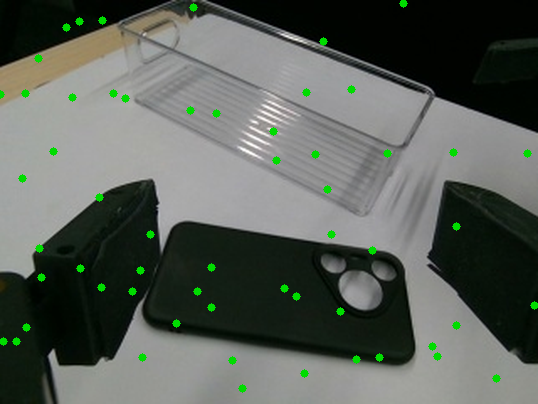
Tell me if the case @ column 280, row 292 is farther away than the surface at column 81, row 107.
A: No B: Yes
A
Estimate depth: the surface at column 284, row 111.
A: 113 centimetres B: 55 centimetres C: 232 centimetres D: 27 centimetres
D
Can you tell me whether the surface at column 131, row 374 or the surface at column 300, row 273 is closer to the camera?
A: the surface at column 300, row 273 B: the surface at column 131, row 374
B
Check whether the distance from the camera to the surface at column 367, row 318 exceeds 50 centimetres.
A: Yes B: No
B
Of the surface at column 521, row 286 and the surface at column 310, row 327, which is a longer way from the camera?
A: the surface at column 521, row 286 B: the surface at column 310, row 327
B
